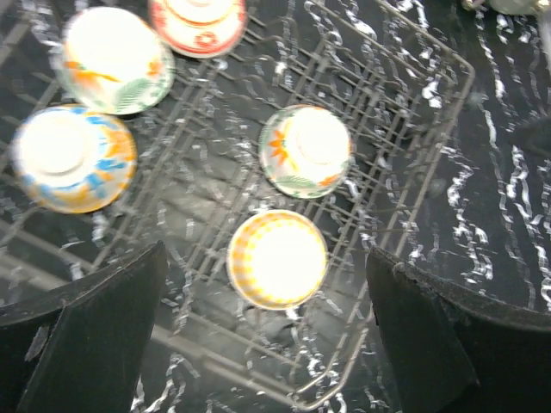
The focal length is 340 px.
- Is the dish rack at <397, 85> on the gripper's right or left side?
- right
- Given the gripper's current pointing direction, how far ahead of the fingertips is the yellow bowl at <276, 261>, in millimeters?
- around 107 mm
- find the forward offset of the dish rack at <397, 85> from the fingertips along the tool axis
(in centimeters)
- around 36.3 cm
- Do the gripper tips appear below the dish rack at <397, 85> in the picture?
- yes
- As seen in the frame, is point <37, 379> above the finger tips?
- no
